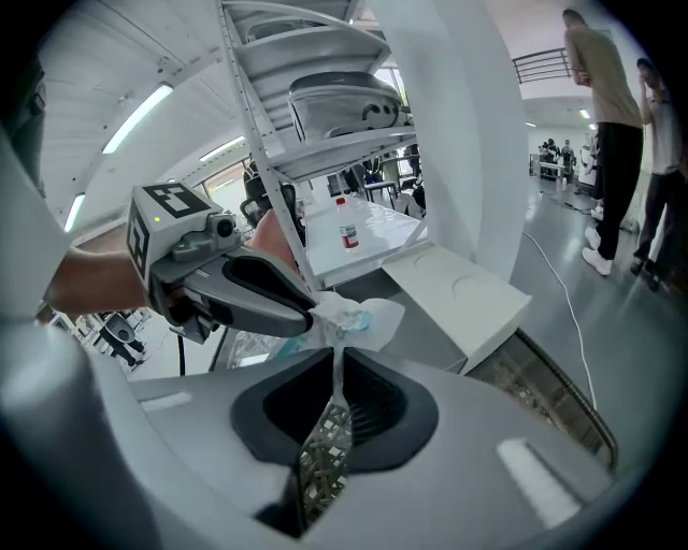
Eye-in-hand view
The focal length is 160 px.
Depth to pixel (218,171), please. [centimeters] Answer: 356.4
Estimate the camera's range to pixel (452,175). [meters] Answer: 0.317
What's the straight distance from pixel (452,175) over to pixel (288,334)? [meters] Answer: 0.461
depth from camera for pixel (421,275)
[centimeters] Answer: 27.9
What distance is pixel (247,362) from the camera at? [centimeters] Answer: 31.1
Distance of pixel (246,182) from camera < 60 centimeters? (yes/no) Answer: No
